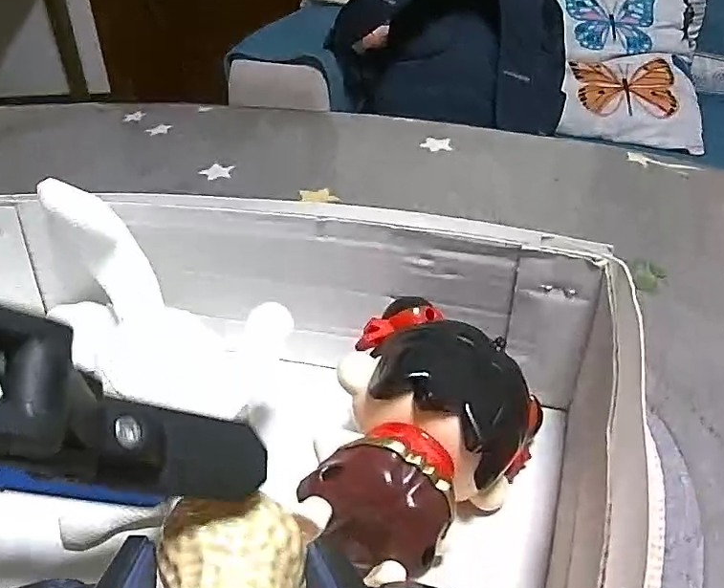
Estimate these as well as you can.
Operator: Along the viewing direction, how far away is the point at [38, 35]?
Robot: 92.7 inches, roughly.
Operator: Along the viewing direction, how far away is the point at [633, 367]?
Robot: 7.2 inches, roughly.
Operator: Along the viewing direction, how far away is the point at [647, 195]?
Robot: 16.2 inches, roughly.
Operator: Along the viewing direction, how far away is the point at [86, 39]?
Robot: 91.2 inches, roughly.
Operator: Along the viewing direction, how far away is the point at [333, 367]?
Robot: 11.2 inches, roughly.
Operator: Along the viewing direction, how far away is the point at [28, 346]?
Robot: 3.5 inches, roughly.
